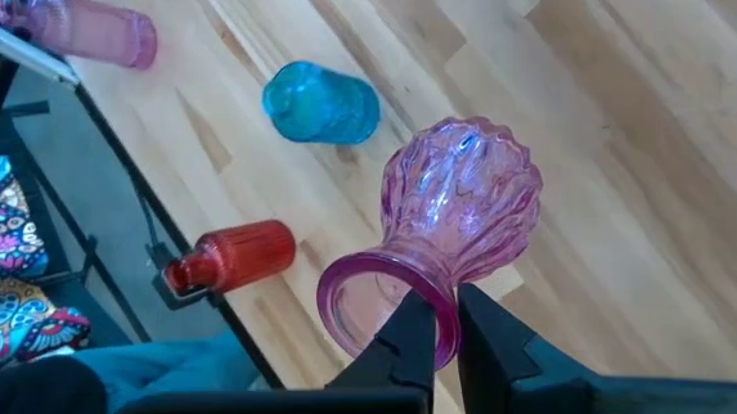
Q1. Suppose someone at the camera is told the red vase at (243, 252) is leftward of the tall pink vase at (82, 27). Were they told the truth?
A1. no

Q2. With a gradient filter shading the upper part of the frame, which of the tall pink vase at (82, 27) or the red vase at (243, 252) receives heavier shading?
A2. the tall pink vase

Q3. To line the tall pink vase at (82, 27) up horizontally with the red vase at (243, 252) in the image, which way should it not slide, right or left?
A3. left

